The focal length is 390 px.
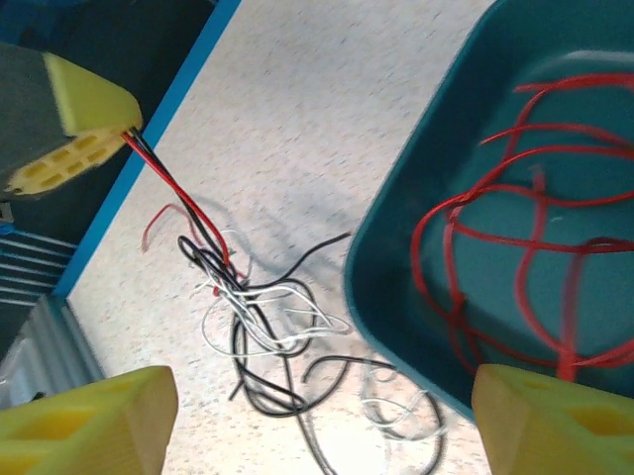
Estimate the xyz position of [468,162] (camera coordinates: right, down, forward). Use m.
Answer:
(0.105, -0.055, 0.271)

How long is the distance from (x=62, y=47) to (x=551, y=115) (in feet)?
1.790

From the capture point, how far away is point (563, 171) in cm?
24.1

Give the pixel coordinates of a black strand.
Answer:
(188,211)

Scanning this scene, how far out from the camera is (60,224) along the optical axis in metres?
0.570

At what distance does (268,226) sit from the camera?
373 millimetres

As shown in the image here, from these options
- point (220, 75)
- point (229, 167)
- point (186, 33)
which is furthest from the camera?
point (186, 33)

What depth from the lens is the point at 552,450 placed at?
6.2 cm

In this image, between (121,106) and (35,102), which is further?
(121,106)

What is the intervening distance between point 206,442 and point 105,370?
0.191m

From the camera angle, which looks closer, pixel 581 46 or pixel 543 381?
pixel 543 381

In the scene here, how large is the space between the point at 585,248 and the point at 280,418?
0.803 ft

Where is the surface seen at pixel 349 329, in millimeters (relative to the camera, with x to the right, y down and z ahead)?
(23, 67, 297)

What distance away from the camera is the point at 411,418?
25.4cm

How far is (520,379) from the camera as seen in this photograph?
7.9 cm

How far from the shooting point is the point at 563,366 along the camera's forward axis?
21.3cm

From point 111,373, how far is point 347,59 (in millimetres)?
430

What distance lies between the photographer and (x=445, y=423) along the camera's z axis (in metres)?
0.242
